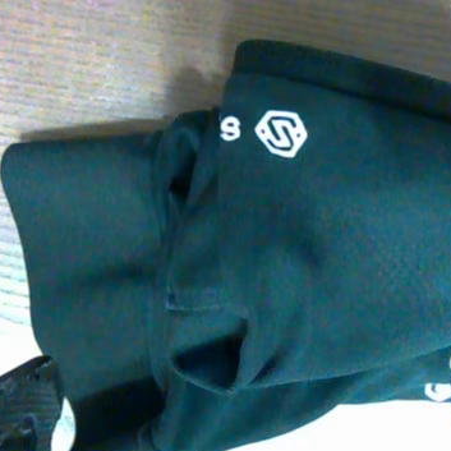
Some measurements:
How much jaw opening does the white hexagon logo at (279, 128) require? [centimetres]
~1.6 cm.
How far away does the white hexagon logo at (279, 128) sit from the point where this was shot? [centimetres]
~14.4 cm.
